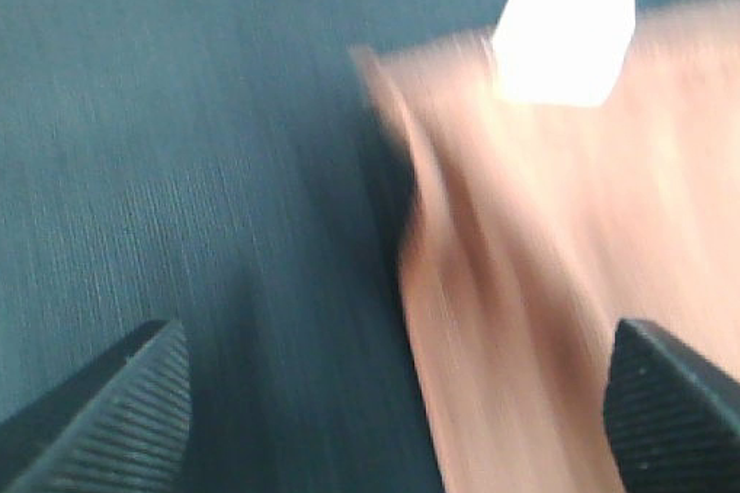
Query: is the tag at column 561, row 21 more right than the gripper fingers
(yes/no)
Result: yes
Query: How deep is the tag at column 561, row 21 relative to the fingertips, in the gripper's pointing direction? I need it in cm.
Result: about 12.1 centimetres
